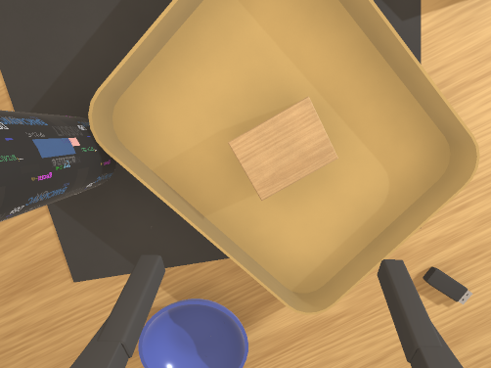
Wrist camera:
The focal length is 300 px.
The can has a depth from the camera of 14.9 centimetres.
Ignoring sideways offset, the plug is ahead of the fingertips along the tool axis by 9.6 centimetres.
Seen from the wrist camera, the bowl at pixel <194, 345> is offset from the fingertips by 7.4 centimetres left.
The lateral offset of the tray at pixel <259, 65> from the gripper fingertips is 1.1 centimetres left.
Measured left/right from the fingertips, the spot at pixel <294, 117> sits 1.4 centimetres right.
Relative to the gripper, the plug is on the right.
